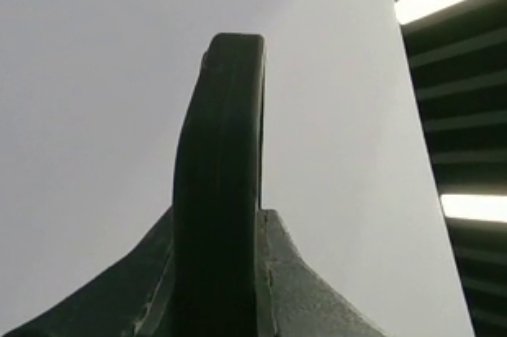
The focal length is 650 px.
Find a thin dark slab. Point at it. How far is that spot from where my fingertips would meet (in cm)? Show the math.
Where the fingertips would meet: pixel (226, 219), depth ~ 14.9 cm
Thin dark slab: pixel (219, 220), depth ~ 9.4 cm
Ahead = object depth - fingertip depth = 9.4 - 14.9 = -5.5 cm
Right of the fingertips ~ 0.1 cm
Down from the fingertips ~ -0.6 cm
Straight-line distance = sqrt(ahead**2 + right**2 + down**2) = sqrt((-5.5)**2 + 0.1**2 + (-0.6)**2) = 5.5 cm
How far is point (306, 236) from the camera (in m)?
0.927
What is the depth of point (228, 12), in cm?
89.8
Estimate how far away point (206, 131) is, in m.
0.099
